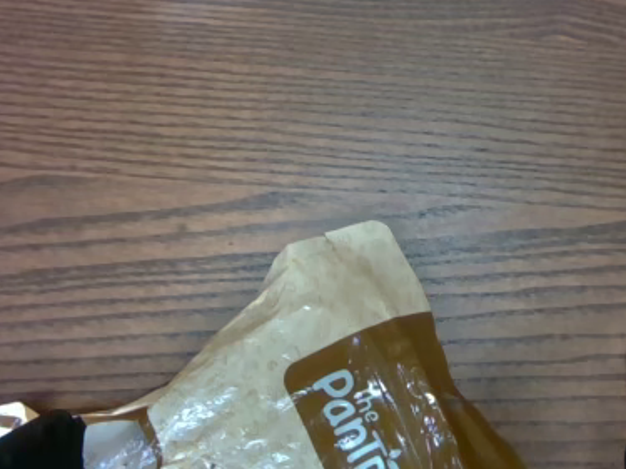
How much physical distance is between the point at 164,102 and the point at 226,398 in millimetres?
132

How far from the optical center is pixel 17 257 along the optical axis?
0.790 feet

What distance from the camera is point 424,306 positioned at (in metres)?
0.20

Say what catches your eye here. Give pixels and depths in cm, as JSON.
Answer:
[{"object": "crinkled brown bag", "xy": [374, 396], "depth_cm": 17.7}]

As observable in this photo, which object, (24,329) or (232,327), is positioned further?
(24,329)

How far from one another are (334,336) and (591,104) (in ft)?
0.51

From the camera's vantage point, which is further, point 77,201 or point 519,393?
point 77,201

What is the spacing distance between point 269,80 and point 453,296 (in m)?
0.12

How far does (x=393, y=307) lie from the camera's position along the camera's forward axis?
190 mm

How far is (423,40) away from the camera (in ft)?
0.79

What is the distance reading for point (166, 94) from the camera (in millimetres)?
245

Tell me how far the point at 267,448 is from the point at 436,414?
5.7cm

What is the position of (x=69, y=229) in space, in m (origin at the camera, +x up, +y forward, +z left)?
(0.002, 0.241, 0.102)

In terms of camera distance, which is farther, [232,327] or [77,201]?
[77,201]

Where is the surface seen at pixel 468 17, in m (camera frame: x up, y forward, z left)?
(0.098, 0.240, -0.070)

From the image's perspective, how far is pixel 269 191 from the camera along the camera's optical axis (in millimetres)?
236

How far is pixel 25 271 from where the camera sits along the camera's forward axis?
0.24 metres

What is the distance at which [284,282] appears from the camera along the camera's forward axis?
194mm
